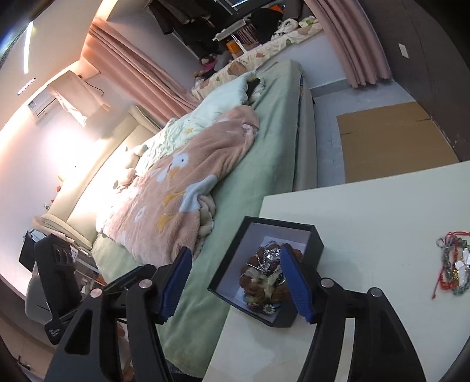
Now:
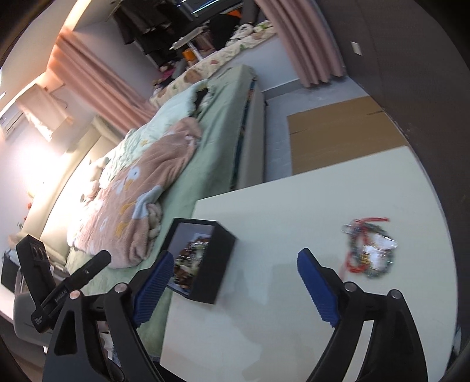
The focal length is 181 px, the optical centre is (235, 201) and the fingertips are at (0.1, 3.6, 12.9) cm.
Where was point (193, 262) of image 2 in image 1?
[267, 274]
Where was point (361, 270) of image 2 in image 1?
[451, 287]
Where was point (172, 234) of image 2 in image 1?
[242, 235]
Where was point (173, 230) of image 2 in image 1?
[243, 231]
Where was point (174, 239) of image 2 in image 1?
[242, 241]
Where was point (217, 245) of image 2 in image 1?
[309, 255]
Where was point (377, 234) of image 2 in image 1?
[465, 248]
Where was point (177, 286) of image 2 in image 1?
[240, 301]
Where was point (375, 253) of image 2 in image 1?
[463, 269]
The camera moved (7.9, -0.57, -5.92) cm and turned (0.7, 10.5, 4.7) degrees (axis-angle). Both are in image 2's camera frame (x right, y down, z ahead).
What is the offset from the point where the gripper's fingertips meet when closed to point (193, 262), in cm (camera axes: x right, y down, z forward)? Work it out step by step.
Same point in image 1: (267, 274)
Lens distortion: too large to triangulate
Estimated depth ≈ 27.0 cm
Right of the camera ≈ -6.5 cm
Down from the camera ≈ 9.6 cm
Offset = (right, down, depth) − fingertips = (-6.5, 9.6, 27.0) − (0.1, 3.6, 12.9) = (-6.6, 6.0, 14.1) cm
Between the fingers? no
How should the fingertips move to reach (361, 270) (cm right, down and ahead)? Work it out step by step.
Same point in image 1: (451, 287)
Lens distortion: too large to triangulate
Estimated depth ≈ 15.8 cm
Right of the camera ≈ 14.4 cm
Down from the camera ≈ 7.8 cm
Offset = (right, down, depth) − fingertips = (14.4, 7.8, 15.8) − (0.1, 3.6, 12.9) = (14.3, 4.2, 2.9) cm
Between the fingers? no
